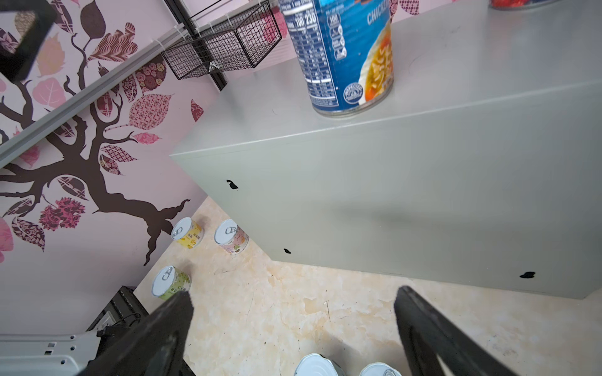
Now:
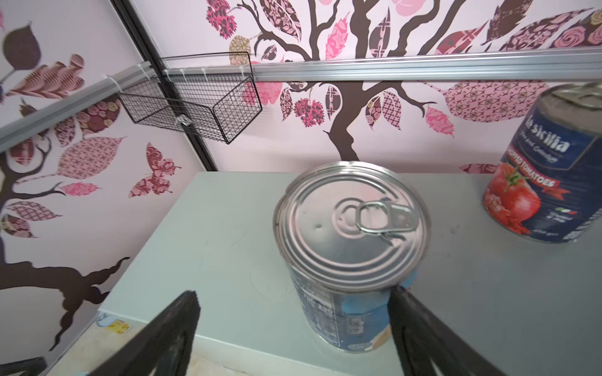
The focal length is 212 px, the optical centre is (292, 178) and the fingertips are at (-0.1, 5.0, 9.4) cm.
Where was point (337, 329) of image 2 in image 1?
[327, 56]
